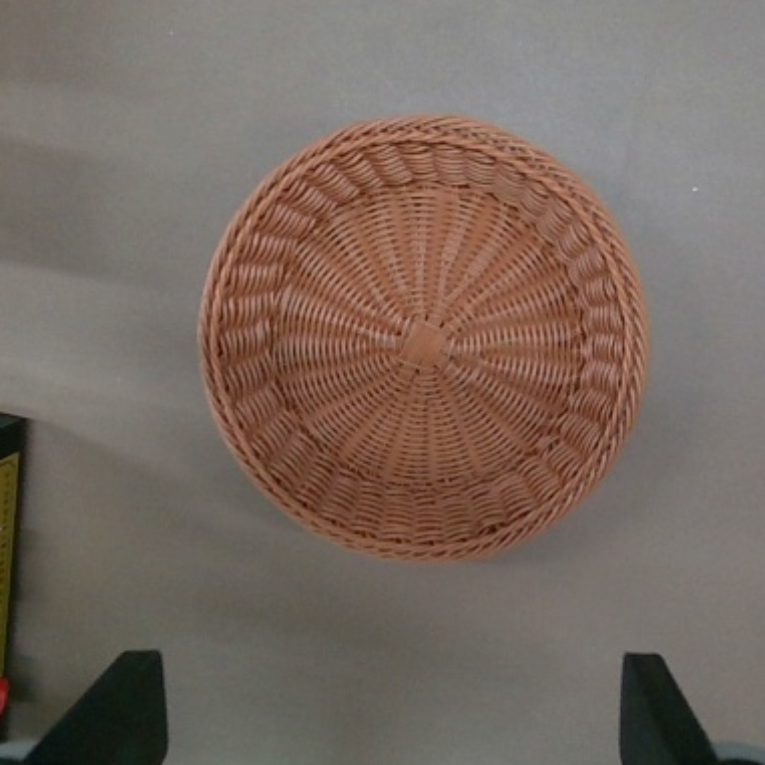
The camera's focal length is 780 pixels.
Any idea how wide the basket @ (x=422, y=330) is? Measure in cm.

Best guess: 29.0 cm.

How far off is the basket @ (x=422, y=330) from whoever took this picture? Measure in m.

0.545 m or so.

